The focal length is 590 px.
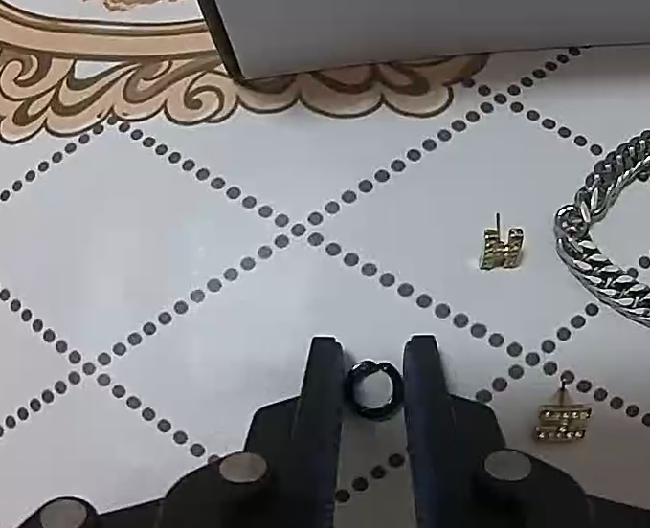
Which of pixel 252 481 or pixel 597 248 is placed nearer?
pixel 252 481

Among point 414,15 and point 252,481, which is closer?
point 252,481

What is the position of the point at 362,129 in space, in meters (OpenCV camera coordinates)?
(0.010, -0.035, 0.149)

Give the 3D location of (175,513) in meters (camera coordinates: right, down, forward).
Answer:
(-0.019, 0.032, 0.068)

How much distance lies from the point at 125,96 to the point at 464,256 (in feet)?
0.34

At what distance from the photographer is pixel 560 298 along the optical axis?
0.13 metres

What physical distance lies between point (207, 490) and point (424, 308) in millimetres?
77

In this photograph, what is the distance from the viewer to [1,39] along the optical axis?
0.553 ft

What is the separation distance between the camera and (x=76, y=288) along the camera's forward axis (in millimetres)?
145

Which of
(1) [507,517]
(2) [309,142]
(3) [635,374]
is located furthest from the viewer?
(2) [309,142]

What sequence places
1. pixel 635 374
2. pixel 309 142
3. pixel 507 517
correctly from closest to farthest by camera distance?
pixel 507 517 < pixel 635 374 < pixel 309 142

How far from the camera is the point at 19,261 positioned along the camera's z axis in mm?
148

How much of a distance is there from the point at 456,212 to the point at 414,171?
15 millimetres

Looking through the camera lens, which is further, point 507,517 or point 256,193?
point 256,193

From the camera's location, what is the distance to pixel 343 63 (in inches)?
5.97

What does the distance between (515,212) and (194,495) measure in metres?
0.10

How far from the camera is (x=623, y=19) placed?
136 millimetres

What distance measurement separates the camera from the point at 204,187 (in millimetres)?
148

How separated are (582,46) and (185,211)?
0.395 feet

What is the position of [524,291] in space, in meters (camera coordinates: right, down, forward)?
(0.048, 0.007, 0.136)

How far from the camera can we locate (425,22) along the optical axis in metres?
0.14

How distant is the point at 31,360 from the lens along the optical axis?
0.463 feet
